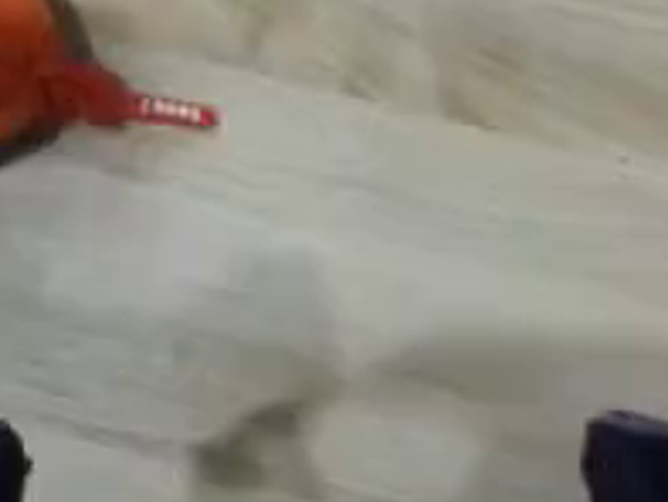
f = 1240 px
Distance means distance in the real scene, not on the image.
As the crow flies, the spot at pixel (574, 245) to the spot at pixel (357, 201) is 7.5 cm.
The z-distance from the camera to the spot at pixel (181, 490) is 41.2 cm.
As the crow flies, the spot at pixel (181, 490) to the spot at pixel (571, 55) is 19.8 cm.
